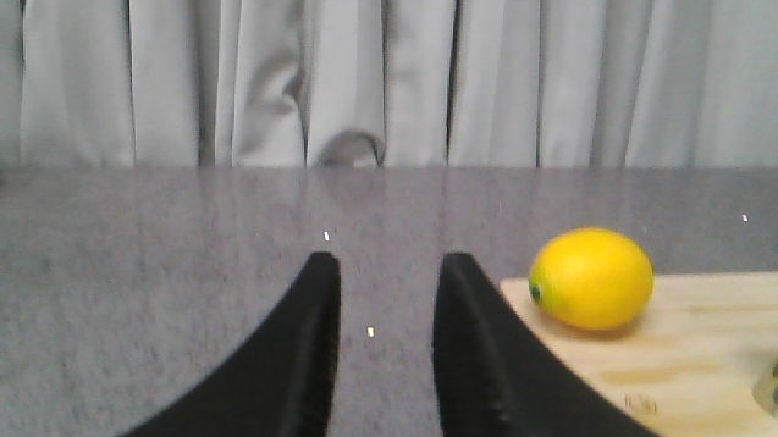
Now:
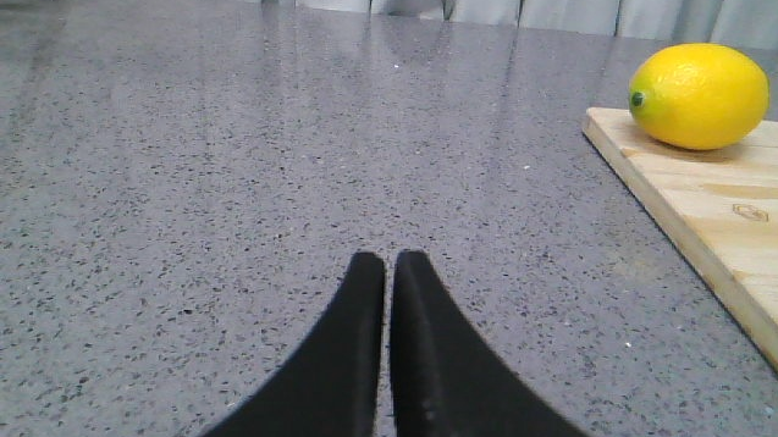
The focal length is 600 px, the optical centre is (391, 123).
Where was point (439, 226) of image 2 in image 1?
out of view
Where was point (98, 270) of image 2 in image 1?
out of view
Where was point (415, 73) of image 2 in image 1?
[344, 244]
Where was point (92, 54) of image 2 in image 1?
[21, 262]
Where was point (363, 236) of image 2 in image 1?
out of view
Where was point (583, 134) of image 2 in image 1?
hidden
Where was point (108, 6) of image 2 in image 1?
[42, 193]
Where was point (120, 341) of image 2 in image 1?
out of view
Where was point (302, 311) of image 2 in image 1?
out of view
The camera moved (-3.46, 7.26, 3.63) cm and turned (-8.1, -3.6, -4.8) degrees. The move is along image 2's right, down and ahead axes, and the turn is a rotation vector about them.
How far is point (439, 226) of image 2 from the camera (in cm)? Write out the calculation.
Match in image 1: out of view, so can't triangulate
Estimated depth ≈ 29.9 cm
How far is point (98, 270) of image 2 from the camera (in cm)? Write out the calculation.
Match in image 1: out of view, so can't triangulate
Estimated depth ≈ 24.5 cm
